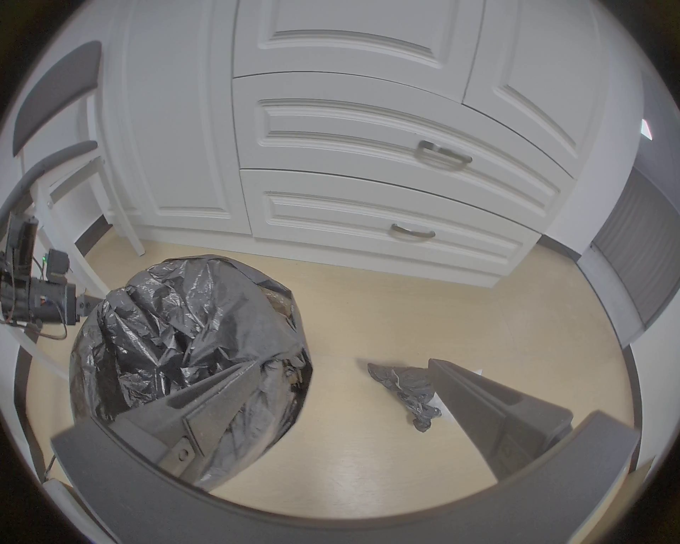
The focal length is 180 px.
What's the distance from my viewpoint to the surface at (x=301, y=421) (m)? 0.270 m
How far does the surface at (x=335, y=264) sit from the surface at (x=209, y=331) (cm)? 41.8 cm
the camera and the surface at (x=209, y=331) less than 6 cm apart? nope
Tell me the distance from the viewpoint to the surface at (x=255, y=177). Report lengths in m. 0.343 m
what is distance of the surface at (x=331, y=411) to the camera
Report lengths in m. 0.289 m
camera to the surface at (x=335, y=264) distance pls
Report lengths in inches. 21.0 in
